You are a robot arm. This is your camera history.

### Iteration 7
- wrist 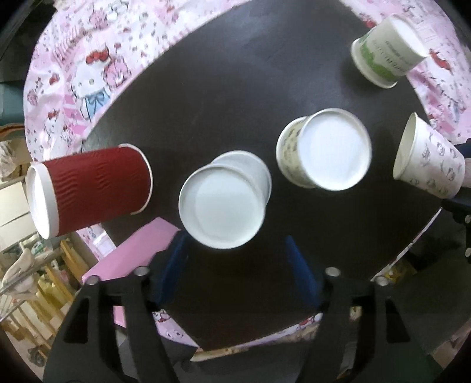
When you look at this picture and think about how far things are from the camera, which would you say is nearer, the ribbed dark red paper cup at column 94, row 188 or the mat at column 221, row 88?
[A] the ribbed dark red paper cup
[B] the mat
[A]

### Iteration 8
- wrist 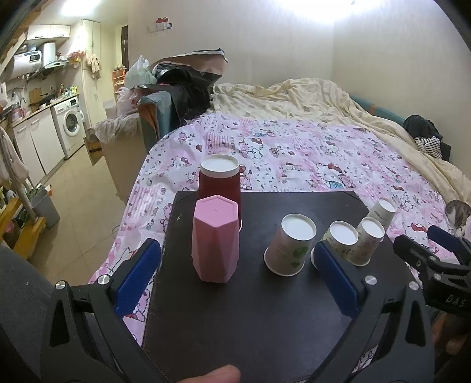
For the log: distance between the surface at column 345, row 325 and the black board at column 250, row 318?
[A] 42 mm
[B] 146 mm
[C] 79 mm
[B]
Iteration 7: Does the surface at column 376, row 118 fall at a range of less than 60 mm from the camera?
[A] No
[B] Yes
[A]
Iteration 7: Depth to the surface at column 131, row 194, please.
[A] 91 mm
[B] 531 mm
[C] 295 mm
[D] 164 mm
[D]
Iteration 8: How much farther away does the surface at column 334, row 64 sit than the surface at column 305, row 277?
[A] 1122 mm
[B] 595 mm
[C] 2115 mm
[A]
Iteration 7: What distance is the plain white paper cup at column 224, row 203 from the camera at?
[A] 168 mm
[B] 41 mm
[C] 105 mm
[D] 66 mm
[C]
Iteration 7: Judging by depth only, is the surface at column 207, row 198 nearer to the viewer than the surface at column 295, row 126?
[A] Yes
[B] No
[A]
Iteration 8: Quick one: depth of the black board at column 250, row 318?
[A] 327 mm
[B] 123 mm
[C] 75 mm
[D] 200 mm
[D]
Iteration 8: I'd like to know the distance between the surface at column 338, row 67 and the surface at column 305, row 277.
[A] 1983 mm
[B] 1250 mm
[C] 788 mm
[A]
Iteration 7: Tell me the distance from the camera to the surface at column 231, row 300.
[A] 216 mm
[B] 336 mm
[A]
